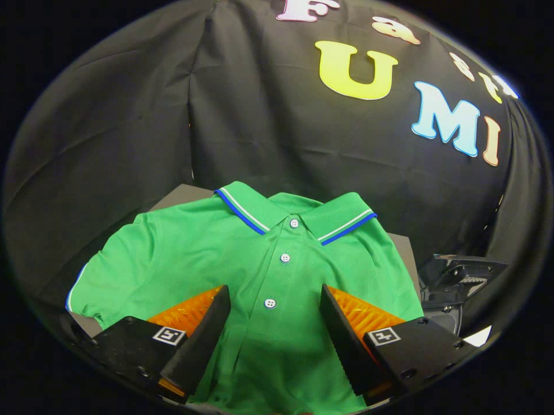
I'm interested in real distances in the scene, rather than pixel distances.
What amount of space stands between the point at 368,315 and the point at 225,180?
0.74 metres

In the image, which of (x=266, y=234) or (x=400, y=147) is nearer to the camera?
(x=266, y=234)

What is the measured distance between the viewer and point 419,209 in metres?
0.67

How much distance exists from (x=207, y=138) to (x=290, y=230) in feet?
1.97

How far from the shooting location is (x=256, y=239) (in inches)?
6.98

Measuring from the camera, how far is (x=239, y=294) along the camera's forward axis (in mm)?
129

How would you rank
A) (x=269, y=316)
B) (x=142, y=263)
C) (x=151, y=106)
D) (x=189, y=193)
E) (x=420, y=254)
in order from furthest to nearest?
(x=420, y=254) → (x=151, y=106) → (x=189, y=193) → (x=142, y=263) → (x=269, y=316)

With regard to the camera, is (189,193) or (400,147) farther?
(400,147)

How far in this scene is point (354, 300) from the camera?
104 millimetres

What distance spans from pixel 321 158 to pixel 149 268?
0.67 metres

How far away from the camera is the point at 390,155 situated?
0.59m

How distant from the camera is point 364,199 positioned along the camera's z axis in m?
0.72

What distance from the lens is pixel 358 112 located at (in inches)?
21.17

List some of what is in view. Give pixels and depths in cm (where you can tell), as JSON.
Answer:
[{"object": "green polo shirt", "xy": [252, 260], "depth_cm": 15.7}, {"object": "dark washing machine", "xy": [455, 283]}]

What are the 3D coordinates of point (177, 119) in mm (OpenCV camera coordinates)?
(-356, -361, 519)

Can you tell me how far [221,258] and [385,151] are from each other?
27.52 inches

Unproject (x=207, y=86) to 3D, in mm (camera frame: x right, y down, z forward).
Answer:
(-254, -505, 496)

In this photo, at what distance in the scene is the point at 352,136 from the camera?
59.5 cm
